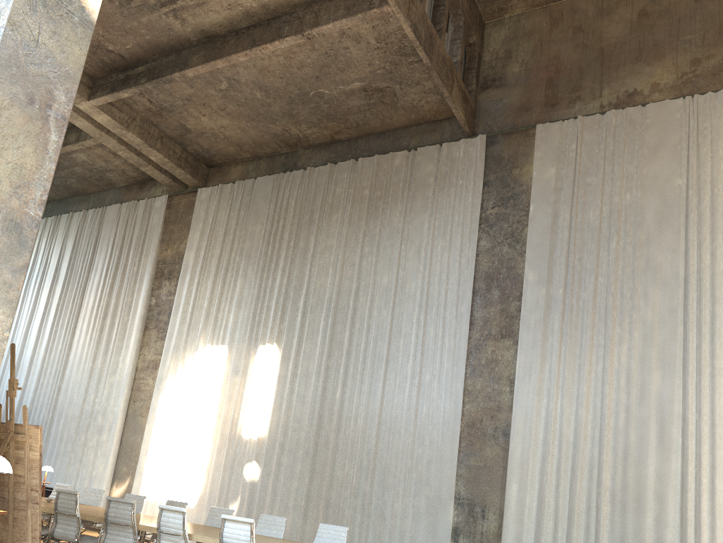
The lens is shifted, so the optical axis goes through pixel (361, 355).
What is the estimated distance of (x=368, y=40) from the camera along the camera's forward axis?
1113 cm

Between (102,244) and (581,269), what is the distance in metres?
13.1

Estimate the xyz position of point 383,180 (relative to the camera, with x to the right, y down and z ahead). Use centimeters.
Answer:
(46, -370, 1315)

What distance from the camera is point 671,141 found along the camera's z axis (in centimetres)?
1039

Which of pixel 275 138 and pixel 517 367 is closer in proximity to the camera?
pixel 517 367

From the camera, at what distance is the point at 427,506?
35.2ft

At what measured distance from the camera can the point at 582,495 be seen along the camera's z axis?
9561 millimetres

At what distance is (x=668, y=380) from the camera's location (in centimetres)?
940

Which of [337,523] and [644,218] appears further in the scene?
[337,523]

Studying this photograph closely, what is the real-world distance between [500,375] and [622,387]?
2.03 metres

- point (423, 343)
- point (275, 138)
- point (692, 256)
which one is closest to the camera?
point (692, 256)

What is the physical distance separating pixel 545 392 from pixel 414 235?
13.6 feet

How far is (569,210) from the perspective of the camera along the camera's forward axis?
10.9 m

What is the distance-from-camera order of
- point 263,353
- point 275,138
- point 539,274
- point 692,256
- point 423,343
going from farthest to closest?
point 275,138 > point 263,353 > point 423,343 > point 539,274 > point 692,256

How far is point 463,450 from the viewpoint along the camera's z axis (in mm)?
10832

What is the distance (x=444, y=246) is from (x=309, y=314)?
3.16 metres

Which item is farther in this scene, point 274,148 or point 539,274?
point 274,148

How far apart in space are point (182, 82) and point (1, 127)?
9.75 m

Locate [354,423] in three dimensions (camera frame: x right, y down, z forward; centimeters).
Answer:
(-14, 129, 1184)

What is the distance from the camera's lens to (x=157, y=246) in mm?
16210

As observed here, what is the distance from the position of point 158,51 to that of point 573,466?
10.9 metres

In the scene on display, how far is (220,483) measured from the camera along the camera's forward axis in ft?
42.5

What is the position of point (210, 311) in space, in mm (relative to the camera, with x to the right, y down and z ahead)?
(-3558, -1039, 14647)
